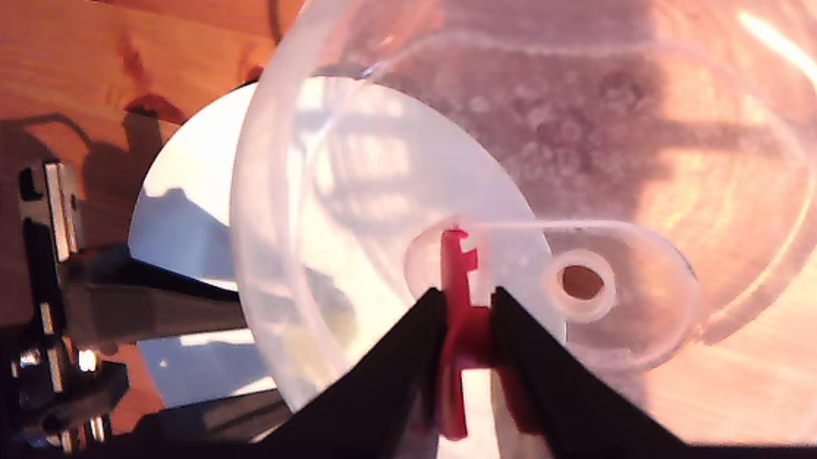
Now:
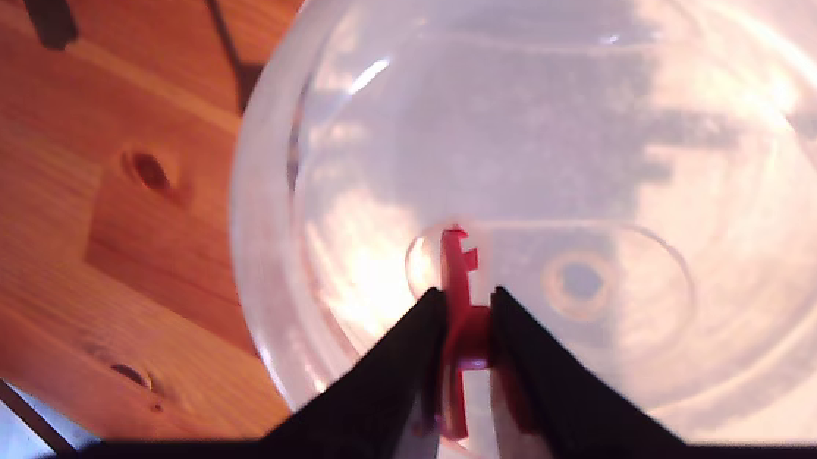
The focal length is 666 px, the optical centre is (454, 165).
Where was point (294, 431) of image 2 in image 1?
on the gripper
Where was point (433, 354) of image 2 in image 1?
on the gripper
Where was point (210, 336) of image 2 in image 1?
out of view
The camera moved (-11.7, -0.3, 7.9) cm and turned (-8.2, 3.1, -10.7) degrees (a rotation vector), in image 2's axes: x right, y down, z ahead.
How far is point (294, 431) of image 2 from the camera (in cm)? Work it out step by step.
In image 1: it moves with the camera, so can't triangulate
Depth ≈ 8.0 cm
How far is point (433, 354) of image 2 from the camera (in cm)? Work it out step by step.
In image 1: it moves with the camera, so can't triangulate
Depth ≈ 10.5 cm
